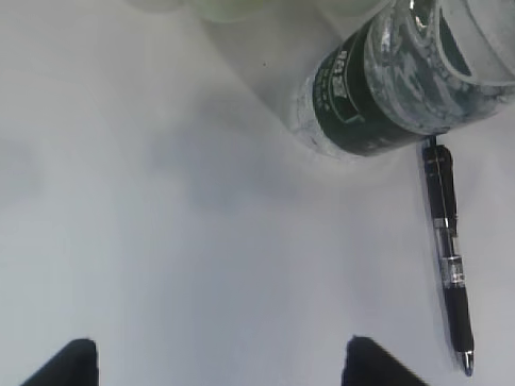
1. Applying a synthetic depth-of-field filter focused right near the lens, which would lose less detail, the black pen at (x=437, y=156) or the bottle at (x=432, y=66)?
the bottle
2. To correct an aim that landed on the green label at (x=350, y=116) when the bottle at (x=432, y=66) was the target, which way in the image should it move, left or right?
right
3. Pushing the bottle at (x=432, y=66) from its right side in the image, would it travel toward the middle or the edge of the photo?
the middle
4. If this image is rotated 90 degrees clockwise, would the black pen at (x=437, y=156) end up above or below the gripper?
below
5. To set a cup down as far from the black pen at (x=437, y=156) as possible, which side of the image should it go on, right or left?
left
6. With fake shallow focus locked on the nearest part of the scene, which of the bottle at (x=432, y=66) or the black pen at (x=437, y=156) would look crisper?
the bottle
